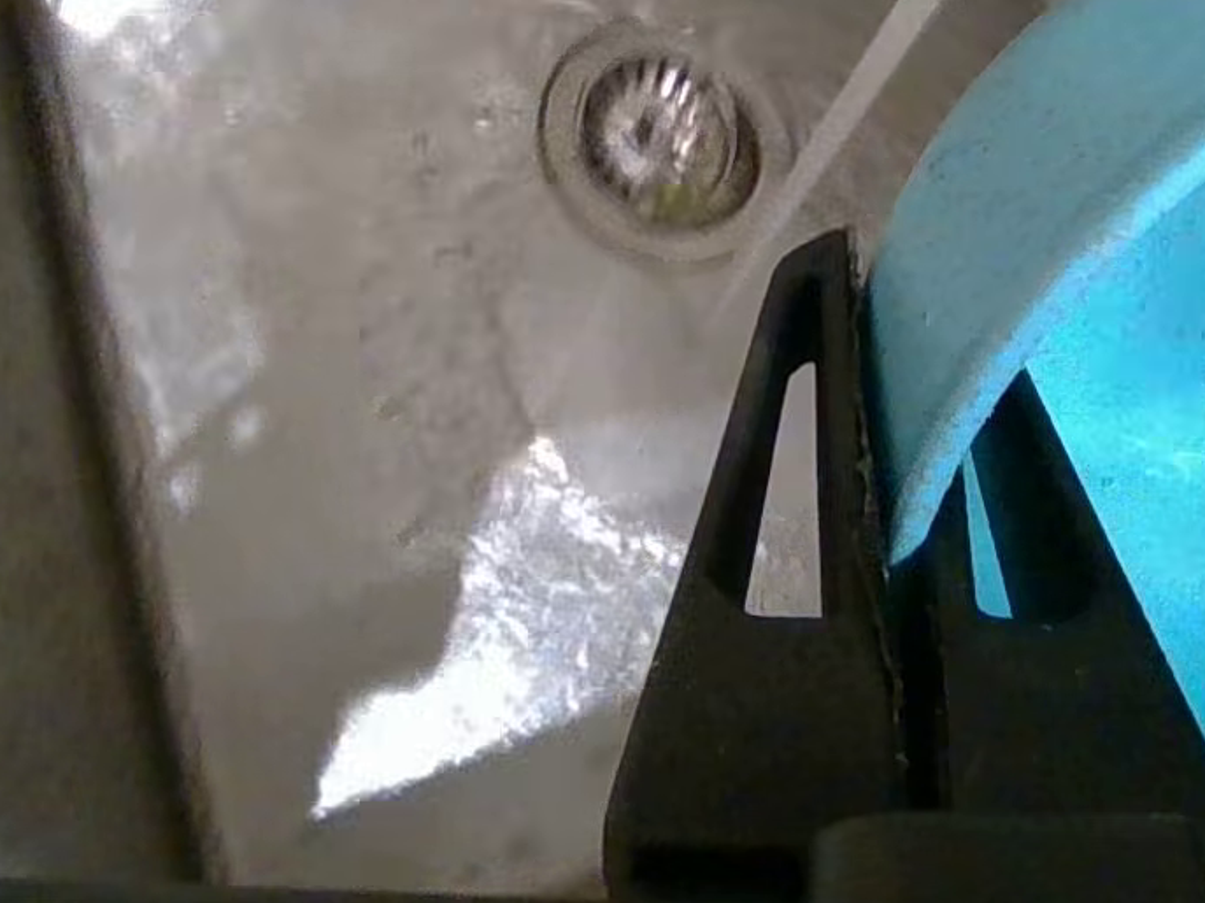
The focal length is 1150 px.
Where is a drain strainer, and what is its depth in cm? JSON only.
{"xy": [662, 137], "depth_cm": 50.0}
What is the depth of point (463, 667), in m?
0.41
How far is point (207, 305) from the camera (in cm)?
41.7
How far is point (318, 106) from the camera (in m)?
0.45
